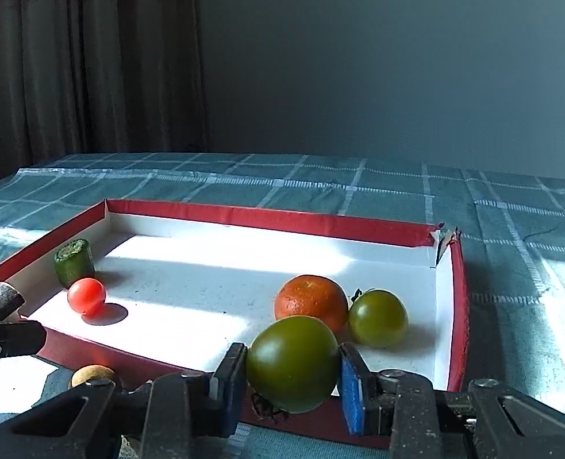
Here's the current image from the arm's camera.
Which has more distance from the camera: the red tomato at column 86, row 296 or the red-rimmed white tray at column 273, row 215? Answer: red-rimmed white tray
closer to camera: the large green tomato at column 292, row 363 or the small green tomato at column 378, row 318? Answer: large green tomato
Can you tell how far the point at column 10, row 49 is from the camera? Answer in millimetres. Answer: 817
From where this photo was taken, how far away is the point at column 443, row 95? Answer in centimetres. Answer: 103.5
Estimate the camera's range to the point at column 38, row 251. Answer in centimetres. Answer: 32.2
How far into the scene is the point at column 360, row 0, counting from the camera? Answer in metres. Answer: 1.051
